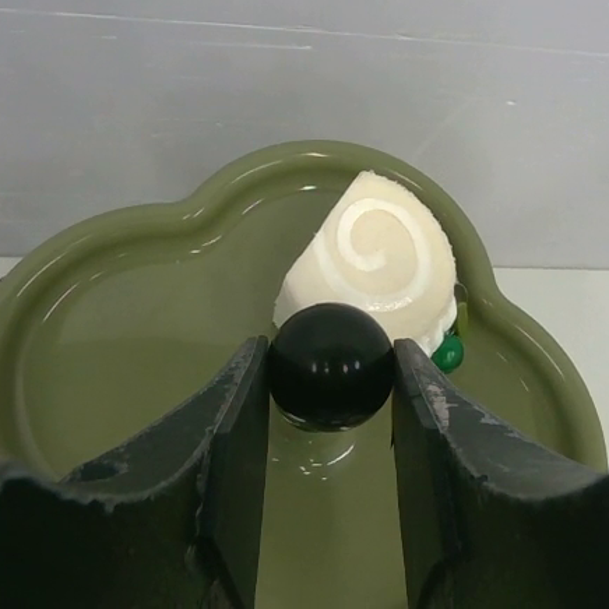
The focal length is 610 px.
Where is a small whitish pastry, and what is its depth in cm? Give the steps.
Pixel: (373, 266)
Edge pixels: (308, 245), (456, 274)
Span in the image = sqrt((456 - 308)^2 + (274 - 245)^2) = 151 px
Actual span ≈ 4.7 cm
Depth = focal length * actual span / span in the image = 610 * 4.7 / 151 = 19.0 cm
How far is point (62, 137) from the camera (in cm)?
33.5
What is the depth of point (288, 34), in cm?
27.7
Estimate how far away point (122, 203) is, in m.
0.398
